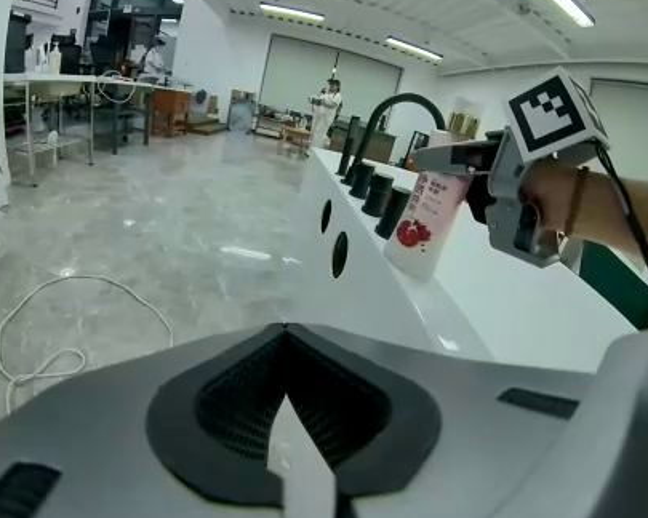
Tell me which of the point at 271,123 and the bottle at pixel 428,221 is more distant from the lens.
the point at 271,123
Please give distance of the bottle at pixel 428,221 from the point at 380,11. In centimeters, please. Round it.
Straight line: 500 cm.
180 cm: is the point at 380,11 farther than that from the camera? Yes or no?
yes
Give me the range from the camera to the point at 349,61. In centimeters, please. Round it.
It's roughly 422 cm from the lens.
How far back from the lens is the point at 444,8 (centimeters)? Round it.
237 cm or so.
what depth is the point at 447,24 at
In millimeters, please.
Looks like 2837 mm.
